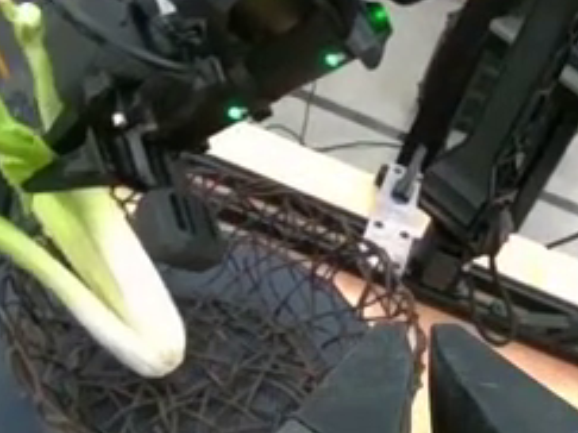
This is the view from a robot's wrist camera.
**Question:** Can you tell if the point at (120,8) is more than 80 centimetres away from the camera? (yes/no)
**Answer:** No

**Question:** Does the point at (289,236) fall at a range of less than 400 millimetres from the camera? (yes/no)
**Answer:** No

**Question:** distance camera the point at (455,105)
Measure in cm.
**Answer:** 134.7 centimetres

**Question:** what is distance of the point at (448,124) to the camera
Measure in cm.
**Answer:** 136.9 centimetres

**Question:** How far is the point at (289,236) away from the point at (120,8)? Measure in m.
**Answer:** 0.433 metres

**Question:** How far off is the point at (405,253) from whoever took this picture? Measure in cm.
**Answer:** 80.6 centimetres

